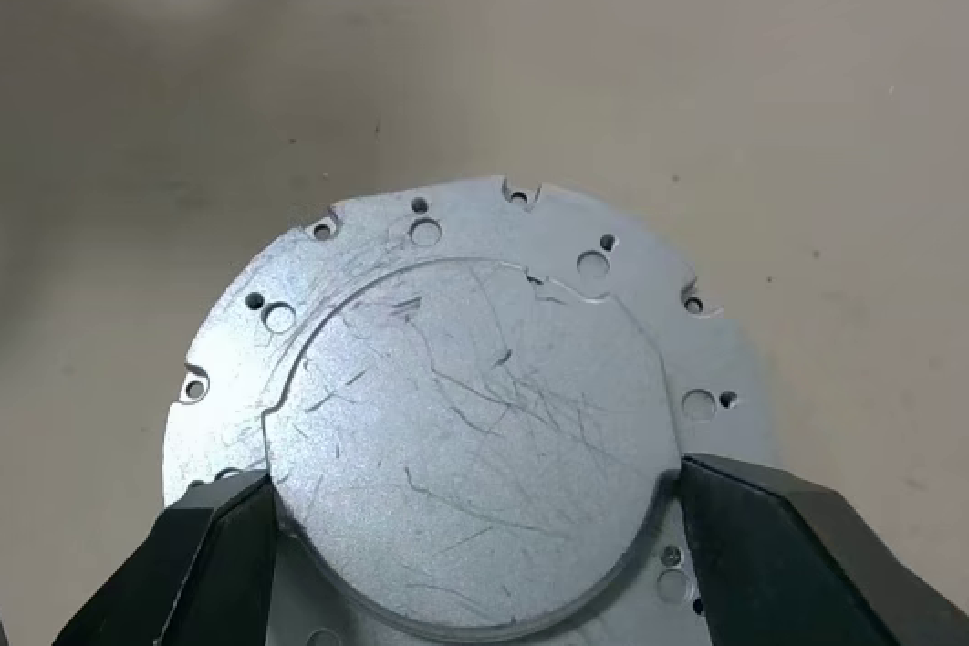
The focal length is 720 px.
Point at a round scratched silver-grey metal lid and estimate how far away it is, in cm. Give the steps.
Position in the image: (460, 462)
Opposite edges: (278, 507), (771, 423)
Size in the image = sqrt((771 - 278)**2 + (507 - 423)**2) = 500 px
True size ~ 7.3 cm
Distance from the camera = focal length * true size / size in the image = 720 * 7.3 / 500 = 10.5 cm
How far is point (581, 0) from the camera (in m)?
0.17
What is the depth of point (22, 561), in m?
0.15
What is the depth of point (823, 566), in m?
0.07
